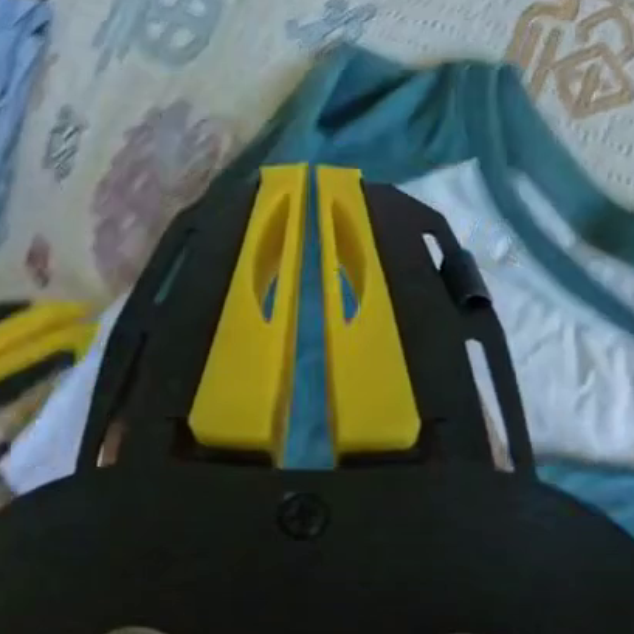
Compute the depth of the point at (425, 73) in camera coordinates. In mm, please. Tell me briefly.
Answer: Depth: 173 mm.
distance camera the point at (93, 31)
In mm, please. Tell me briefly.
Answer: About 269 mm from the camera.
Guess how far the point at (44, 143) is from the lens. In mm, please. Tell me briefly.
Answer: 310 mm, roughly.
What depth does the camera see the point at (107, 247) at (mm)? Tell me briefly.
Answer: The point at (107, 247) sits about 286 mm away.
